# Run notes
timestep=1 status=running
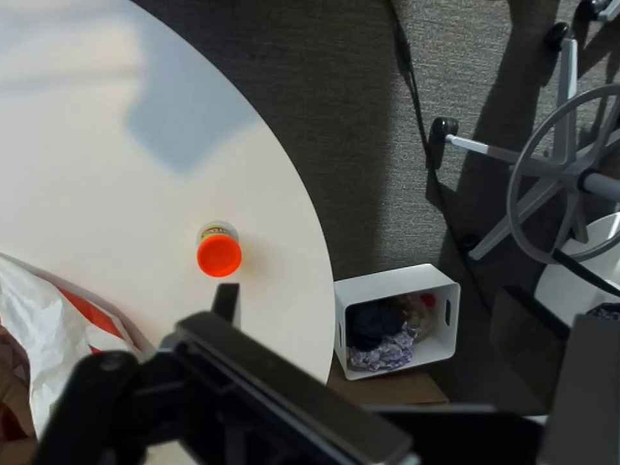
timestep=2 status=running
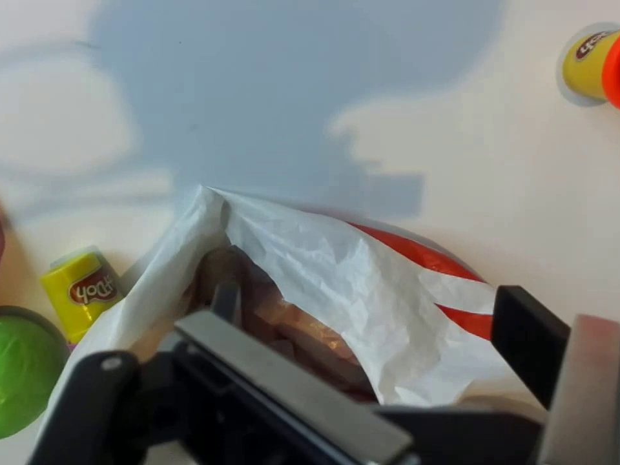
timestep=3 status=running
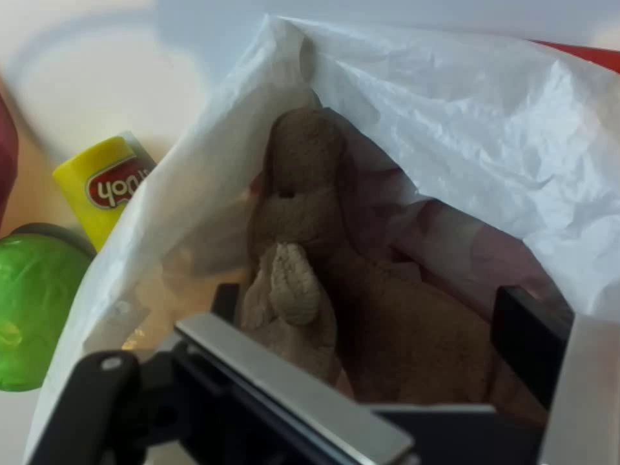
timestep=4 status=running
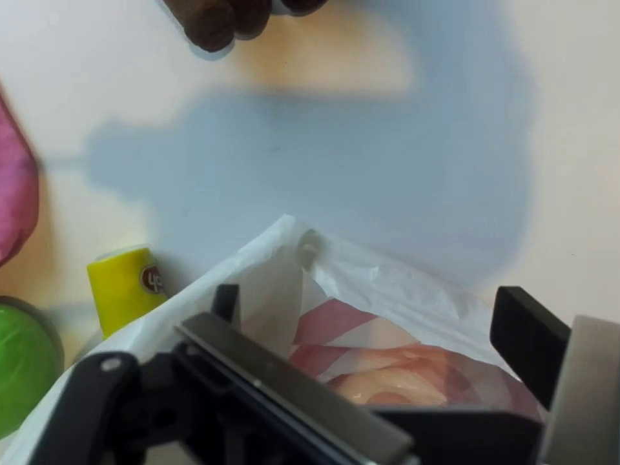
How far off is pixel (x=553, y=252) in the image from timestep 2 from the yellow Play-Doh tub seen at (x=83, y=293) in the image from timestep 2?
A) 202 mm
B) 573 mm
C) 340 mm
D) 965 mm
C)
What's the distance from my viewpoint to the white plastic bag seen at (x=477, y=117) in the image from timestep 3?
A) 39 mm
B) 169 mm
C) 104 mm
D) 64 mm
B)
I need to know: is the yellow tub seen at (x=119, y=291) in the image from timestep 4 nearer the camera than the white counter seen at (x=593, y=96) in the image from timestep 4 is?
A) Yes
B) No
A)
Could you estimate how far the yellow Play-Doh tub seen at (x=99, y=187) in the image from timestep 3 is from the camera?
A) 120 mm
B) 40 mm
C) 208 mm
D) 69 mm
C)
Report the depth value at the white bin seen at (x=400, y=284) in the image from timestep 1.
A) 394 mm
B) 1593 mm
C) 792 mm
B)
